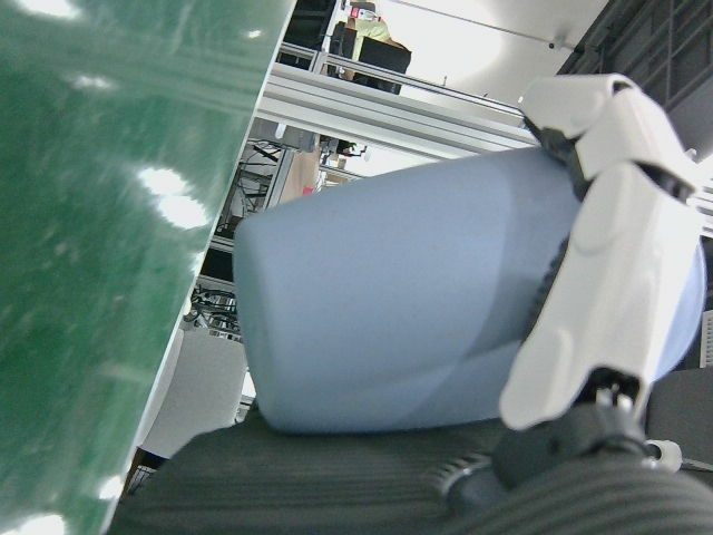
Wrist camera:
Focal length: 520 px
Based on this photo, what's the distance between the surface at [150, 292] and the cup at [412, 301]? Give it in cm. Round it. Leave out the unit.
17
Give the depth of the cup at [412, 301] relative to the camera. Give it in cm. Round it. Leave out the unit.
11
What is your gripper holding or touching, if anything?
A light blue cup
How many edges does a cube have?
Twelve
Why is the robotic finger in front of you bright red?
It isn't red; it's white with black joints.
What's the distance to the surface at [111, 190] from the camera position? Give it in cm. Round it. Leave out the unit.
18
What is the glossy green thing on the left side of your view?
A shiny green tabletop or surface
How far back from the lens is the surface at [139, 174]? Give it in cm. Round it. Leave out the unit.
20
